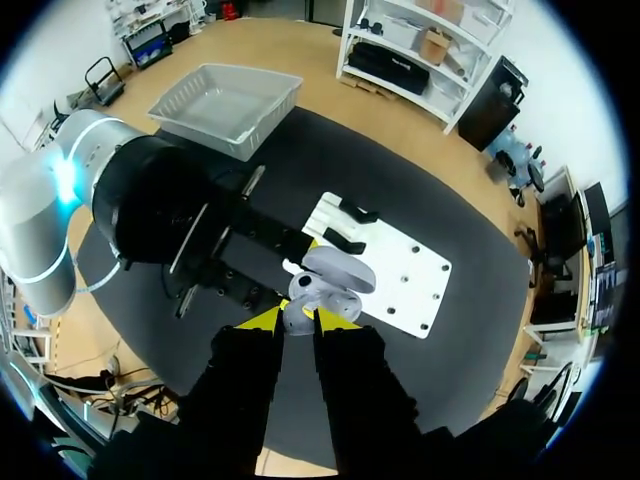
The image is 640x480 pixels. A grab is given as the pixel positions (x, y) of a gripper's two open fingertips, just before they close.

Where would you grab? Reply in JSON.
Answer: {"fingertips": [[350, 225], [359, 206]]}

